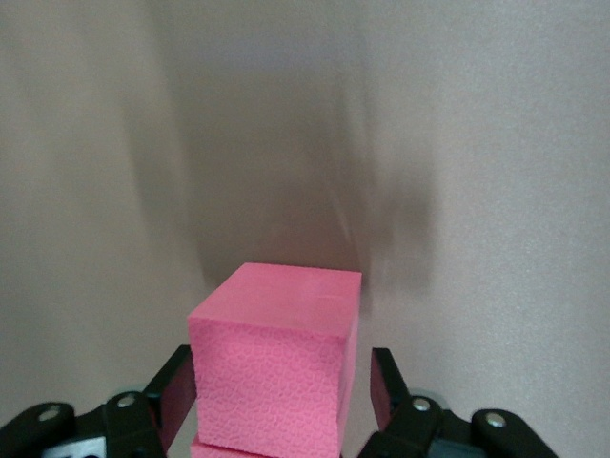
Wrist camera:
* **the pink block located at [272, 363] lateral displacement (mm; use signs: + is right):** -2
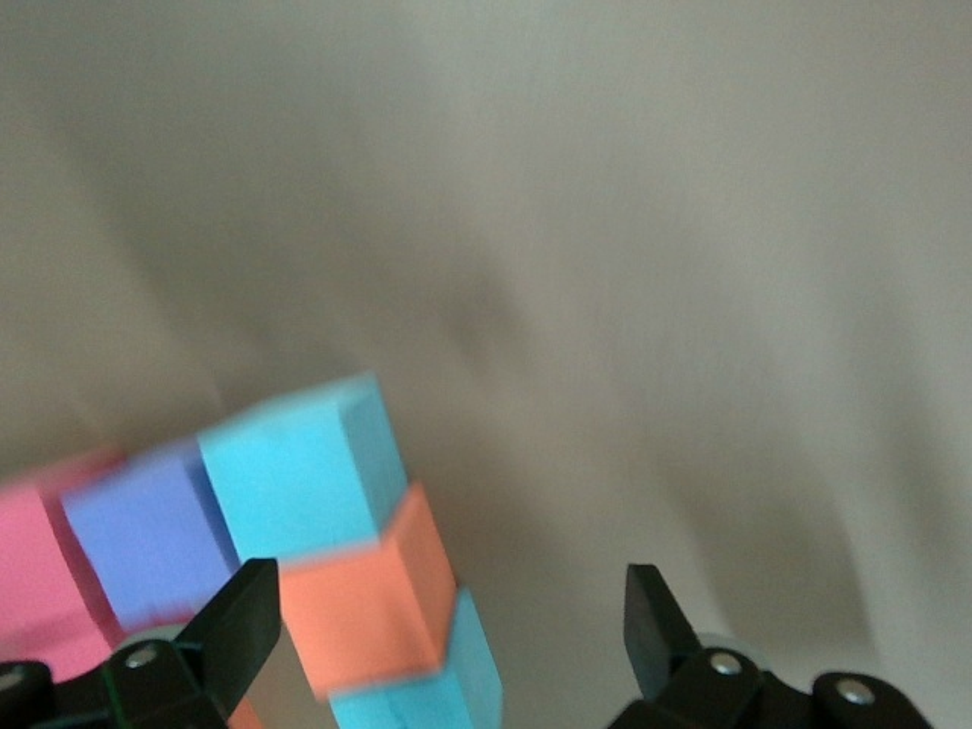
* **the light blue block located at [304, 471] lateral displacement (mm; count right as positive):** -64
